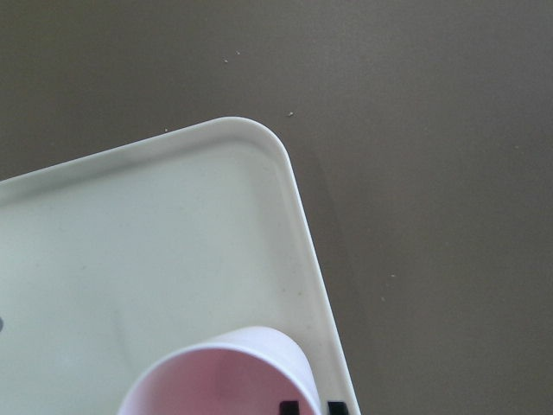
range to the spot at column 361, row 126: 23.2cm.
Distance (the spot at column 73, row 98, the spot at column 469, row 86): 24.0cm.
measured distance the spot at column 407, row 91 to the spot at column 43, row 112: 22.5cm.
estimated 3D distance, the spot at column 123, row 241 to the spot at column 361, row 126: 15.5cm.
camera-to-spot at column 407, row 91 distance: 23.2cm.
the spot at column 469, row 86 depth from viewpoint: 22.9cm.
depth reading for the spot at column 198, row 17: 25.1cm.
